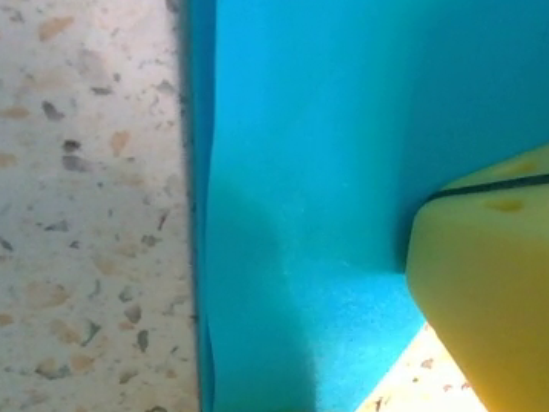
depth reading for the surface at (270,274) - 81 mm
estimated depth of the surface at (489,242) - 71 mm
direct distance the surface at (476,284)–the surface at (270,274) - 27 mm
